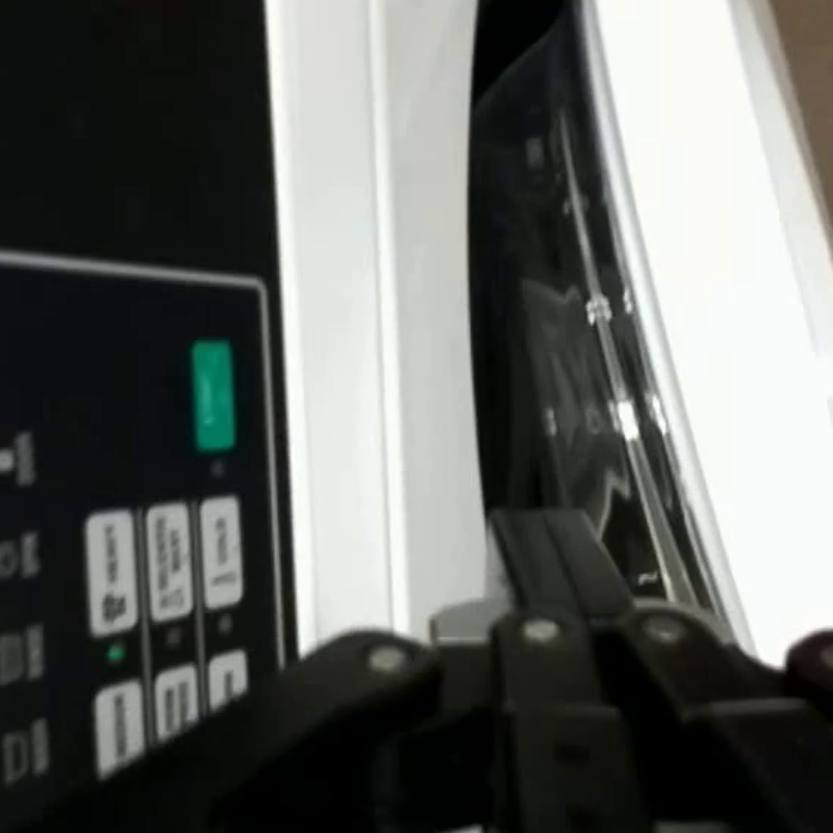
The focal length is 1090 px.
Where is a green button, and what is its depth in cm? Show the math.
Pixel: (214, 395)
Edge pixels: (213, 340), (213, 453)
Size in the image = 453 - 340 = 113 px
True size ≈ 2.4 cm
Depth = focal length · true size / size in the image = 1090 · 2.4 / 113 = 23.2 cm
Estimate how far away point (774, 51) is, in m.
0.335
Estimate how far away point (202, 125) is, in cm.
23.3
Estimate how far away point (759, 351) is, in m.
0.315
